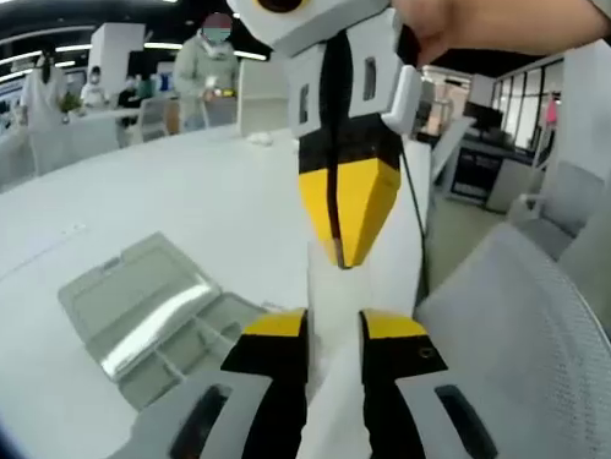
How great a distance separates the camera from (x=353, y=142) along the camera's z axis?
0.111 m

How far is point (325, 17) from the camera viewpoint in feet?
0.330

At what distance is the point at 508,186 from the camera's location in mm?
2284

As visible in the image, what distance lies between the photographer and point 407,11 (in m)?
0.109

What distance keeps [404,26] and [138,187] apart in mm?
691

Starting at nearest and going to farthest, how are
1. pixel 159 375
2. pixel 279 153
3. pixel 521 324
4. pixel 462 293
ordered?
pixel 521 324, pixel 159 375, pixel 462 293, pixel 279 153

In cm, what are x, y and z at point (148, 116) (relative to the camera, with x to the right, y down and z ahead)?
(-166.8, -110.0, 216.4)

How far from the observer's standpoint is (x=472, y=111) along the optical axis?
2622 millimetres

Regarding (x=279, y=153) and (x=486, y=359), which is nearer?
(x=486, y=359)

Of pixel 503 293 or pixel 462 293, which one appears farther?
pixel 462 293

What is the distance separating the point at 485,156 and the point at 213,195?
2.942m

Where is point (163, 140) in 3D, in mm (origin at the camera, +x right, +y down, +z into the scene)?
(-694, -404, 1063)

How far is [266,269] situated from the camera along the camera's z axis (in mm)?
377

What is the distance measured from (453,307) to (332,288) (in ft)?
0.699

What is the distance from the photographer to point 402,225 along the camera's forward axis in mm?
522

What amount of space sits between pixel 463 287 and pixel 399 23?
0.877 ft

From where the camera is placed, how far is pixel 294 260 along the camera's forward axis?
0.402 meters

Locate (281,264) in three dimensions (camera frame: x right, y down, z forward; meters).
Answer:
(-0.037, 0.054, 0.389)

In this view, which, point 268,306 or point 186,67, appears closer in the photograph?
point 268,306

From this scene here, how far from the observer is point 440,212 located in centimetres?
244.8

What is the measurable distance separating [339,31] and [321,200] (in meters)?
0.096

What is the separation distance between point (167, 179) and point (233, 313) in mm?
544

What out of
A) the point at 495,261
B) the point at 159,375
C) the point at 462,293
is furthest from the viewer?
the point at 462,293
